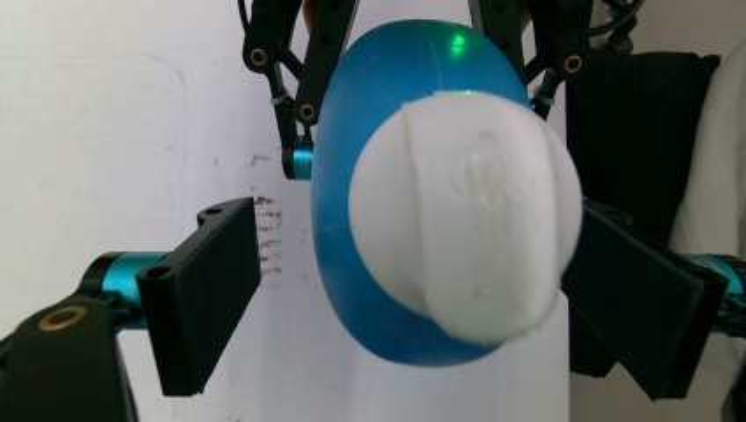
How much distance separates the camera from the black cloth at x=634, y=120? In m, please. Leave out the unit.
0.399
